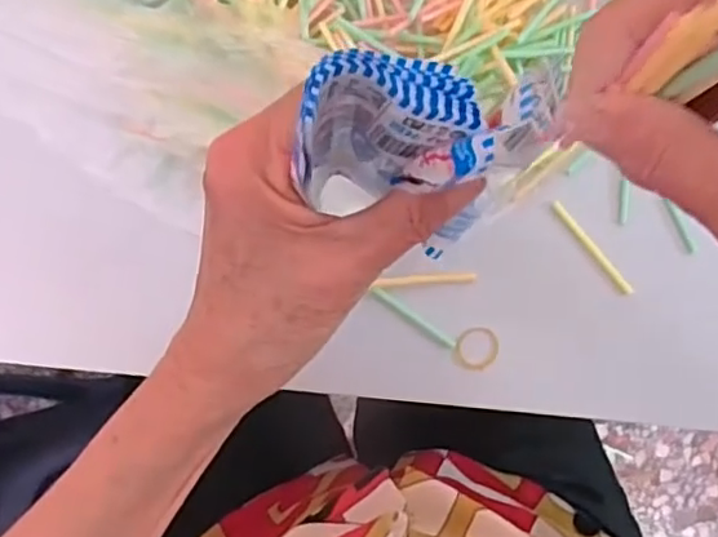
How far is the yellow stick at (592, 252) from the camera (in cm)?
37.8
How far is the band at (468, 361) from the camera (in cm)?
37.3
